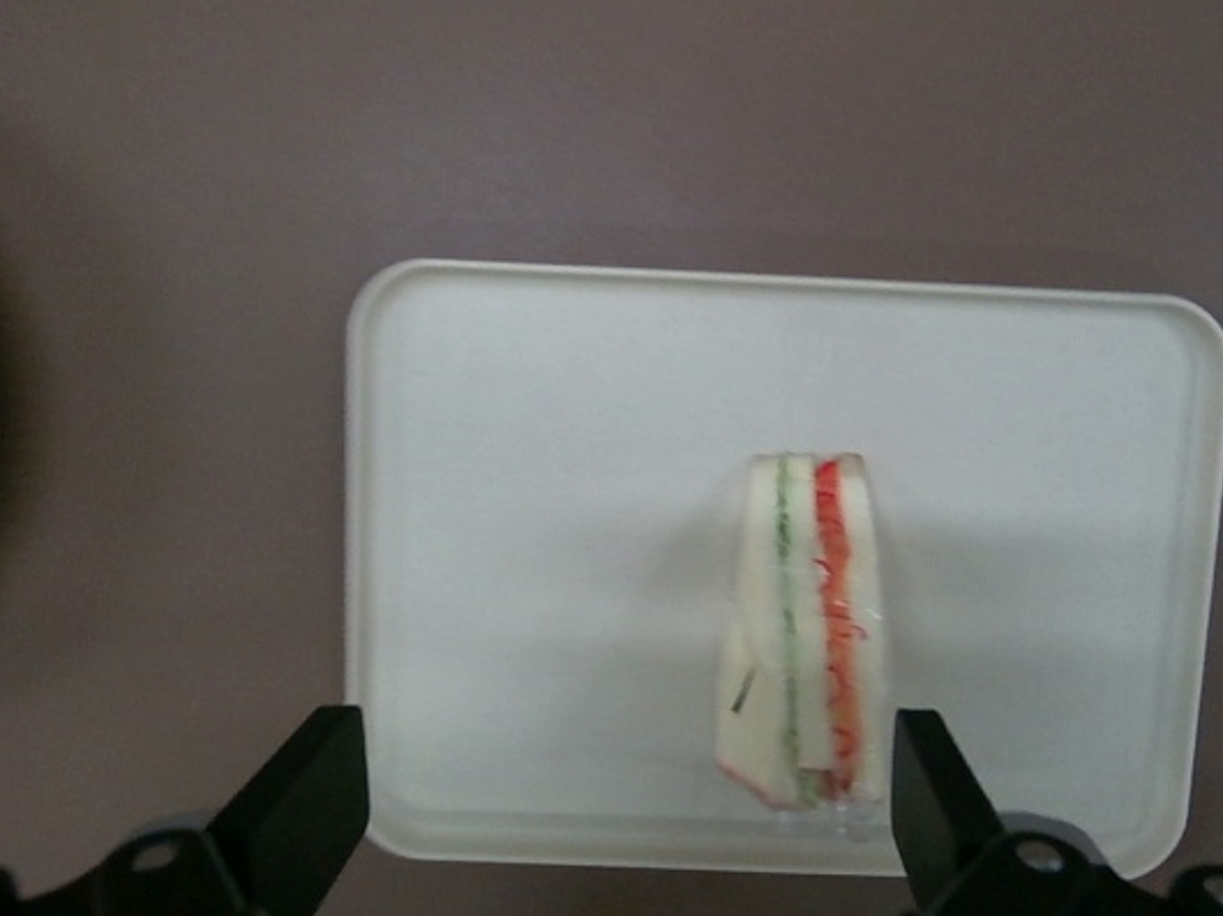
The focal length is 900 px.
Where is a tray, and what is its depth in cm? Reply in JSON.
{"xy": [554, 423], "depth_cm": 38.8}
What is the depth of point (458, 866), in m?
0.409
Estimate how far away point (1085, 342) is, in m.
0.388
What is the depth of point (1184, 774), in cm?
40.6
